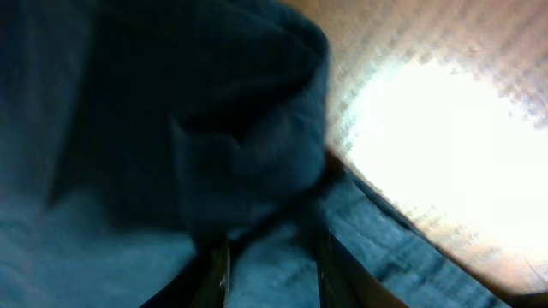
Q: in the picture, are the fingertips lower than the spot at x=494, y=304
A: Nope
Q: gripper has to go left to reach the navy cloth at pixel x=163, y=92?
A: Yep
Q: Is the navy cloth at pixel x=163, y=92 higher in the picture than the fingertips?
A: Yep
